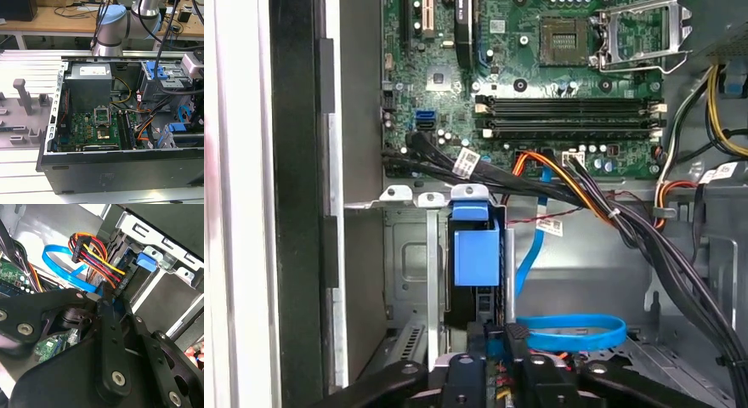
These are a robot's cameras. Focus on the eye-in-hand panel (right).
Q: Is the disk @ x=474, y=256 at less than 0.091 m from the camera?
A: no
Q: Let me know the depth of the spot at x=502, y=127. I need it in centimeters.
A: 28.3 cm or so.
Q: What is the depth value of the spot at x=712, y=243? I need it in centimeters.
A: Estimated at 26.7 cm.
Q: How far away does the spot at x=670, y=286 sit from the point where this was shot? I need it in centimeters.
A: 20.1 cm from the camera.
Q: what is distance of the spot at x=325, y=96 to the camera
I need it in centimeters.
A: I'd say 14.4 cm.
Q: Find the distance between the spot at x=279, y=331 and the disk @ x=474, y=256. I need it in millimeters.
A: Approximately 90 mm.
